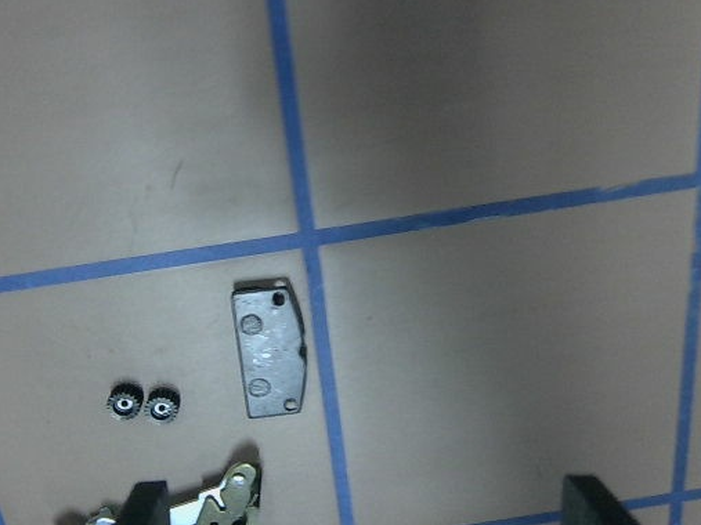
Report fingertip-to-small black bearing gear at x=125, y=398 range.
28.3 cm
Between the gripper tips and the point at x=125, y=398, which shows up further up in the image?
the point at x=125, y=398
